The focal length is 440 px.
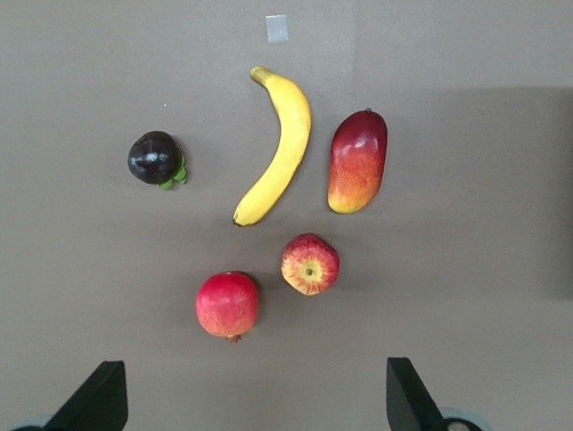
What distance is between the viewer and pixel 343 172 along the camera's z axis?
19.47 inches

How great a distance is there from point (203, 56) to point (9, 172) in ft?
0.957

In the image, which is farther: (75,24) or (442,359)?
(442,359)

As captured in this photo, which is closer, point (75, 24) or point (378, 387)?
point (75, 24)

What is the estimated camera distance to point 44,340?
611mm

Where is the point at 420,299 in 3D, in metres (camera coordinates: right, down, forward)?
(0.176, 0.109, 0.579)

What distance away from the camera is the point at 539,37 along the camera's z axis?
505 mm

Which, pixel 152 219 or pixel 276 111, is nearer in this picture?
pixel 276 111

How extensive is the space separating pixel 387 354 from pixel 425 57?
383 mm

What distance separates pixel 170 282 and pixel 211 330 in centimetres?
9.4

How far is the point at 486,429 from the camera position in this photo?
617 millimetres

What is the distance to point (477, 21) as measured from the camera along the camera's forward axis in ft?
1.651

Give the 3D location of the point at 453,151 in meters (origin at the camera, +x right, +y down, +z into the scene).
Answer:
(0.205, -0.079, 0.537)

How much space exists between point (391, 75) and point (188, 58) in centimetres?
24.3

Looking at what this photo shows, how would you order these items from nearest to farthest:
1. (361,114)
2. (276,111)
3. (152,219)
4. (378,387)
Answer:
(361,114), (276,111), (152,219), (378,387)

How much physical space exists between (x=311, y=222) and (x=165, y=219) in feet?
0.613

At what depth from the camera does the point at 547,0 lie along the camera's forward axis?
0.496 metres

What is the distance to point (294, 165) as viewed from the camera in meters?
0.513

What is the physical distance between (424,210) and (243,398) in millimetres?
356

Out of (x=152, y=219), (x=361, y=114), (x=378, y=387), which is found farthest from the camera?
(x=378, y=387)

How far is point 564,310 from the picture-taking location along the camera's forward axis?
576 mm

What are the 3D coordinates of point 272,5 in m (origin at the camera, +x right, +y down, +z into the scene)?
(-0.016, -0.246, 0.507)

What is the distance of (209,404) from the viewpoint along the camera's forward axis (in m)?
0.624
